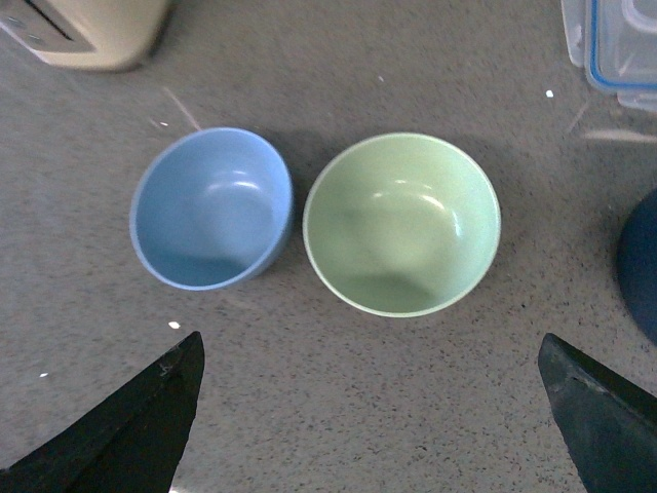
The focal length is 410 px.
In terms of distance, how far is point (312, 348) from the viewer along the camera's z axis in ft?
1.067

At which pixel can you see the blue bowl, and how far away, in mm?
[210, 206], 360 mm

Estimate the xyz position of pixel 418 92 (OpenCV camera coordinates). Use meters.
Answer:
(0.079, -0.141, 0.362)

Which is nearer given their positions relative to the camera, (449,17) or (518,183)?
(518,183)

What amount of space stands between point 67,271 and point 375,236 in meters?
0.292

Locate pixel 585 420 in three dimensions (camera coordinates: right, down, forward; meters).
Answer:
(0.053, 0.035, 0.083)

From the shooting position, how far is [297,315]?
1.096ft

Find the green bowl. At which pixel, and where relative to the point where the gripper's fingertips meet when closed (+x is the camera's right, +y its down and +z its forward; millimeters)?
[401, 223], offset (50, -45, 227)

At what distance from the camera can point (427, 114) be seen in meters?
0.355

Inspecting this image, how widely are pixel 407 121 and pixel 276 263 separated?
0.168 m

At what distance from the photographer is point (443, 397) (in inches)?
11.70

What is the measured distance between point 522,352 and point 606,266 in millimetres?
89

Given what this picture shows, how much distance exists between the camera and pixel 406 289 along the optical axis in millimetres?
320

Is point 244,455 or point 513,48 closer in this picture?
point 244,455

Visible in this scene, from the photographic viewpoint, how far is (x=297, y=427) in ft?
1.027

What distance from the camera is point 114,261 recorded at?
37.7cm

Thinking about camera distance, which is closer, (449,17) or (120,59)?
(449,17)

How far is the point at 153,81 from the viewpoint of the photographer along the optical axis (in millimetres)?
424

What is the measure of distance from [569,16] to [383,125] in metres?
0.180
